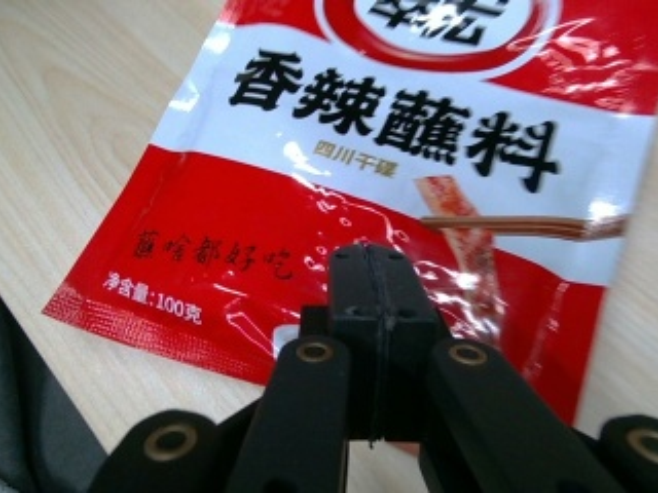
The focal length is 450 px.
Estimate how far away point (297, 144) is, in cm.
14.3
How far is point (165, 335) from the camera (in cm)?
13.8
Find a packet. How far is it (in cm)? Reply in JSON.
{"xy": [428, 128], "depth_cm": 14.3}
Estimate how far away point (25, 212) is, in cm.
17.3
